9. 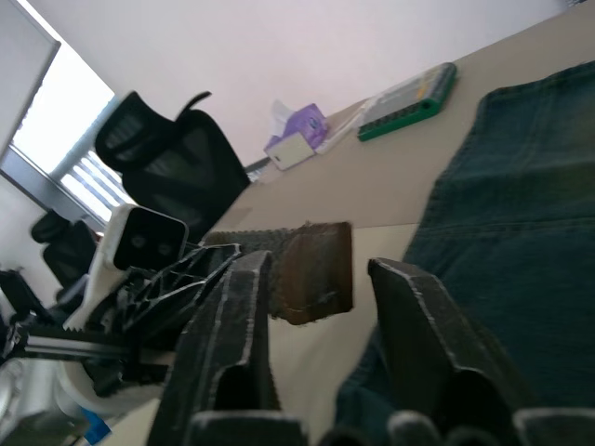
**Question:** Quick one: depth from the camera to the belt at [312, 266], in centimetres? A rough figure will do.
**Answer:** 13

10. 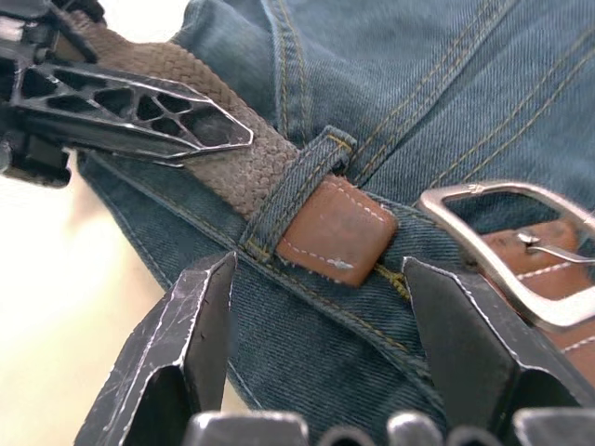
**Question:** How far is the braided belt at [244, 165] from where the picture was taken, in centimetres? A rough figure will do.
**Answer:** 12

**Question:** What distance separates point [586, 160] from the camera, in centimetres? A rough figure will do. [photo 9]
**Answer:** 26

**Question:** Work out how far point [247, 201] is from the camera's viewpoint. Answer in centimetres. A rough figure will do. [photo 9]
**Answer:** 77

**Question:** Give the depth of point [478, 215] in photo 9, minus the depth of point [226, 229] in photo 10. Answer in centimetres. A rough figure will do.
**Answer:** 16

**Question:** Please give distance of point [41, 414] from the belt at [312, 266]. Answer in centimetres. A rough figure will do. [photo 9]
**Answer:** 20

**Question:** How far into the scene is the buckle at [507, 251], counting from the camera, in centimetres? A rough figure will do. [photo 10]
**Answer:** 9

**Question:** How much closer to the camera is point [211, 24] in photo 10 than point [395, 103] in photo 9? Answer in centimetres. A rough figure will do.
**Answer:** 40

